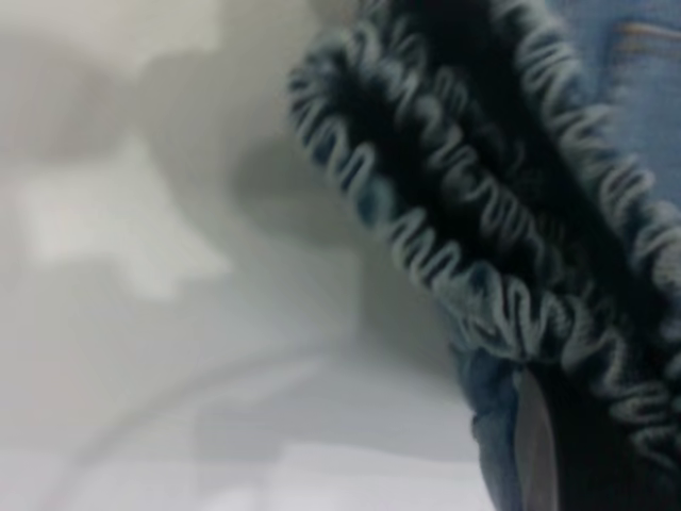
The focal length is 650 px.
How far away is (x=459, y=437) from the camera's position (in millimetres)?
178

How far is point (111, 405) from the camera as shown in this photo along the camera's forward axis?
0.14 meters

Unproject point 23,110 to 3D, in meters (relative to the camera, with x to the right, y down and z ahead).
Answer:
(-0.061, -0.029, 0.125)

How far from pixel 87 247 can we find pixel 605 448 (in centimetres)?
10.1

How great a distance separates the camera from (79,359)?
0.13 meters

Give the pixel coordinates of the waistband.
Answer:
(479, 256)

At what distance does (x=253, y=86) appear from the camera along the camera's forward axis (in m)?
0.15

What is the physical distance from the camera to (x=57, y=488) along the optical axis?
131 mm

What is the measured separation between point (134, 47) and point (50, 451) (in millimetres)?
83

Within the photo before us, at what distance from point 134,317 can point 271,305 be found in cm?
2.9

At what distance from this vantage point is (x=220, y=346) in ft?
0.48

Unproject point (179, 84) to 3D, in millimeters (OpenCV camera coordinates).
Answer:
(-36, -38, 139)

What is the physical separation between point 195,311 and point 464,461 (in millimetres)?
87

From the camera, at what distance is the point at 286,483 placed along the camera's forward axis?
0.507ft

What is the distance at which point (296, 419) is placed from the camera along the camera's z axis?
0.508 feet
